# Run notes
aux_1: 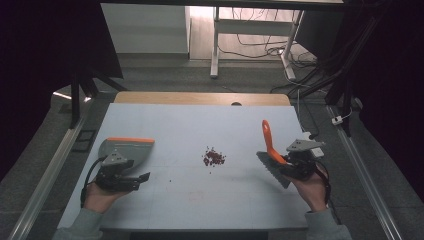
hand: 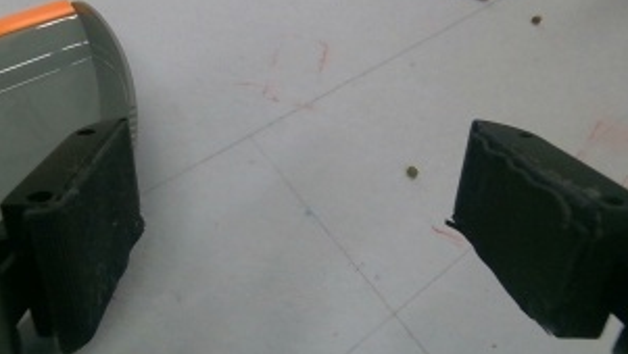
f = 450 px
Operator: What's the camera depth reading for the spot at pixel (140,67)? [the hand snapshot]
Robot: That's 19.9cm.
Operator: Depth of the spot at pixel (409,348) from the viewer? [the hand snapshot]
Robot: Roughly 16.3cm.
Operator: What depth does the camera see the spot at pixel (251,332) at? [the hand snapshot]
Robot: Depth: 15.5cm.
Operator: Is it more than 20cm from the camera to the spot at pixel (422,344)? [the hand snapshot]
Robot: no
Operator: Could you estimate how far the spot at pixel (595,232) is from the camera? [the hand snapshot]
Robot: That's 7.7cm.
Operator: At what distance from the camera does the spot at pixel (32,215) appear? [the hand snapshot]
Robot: Its depth is about 6.7cm.
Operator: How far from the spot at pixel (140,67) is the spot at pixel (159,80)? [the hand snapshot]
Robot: Straight line: 1.1cm.
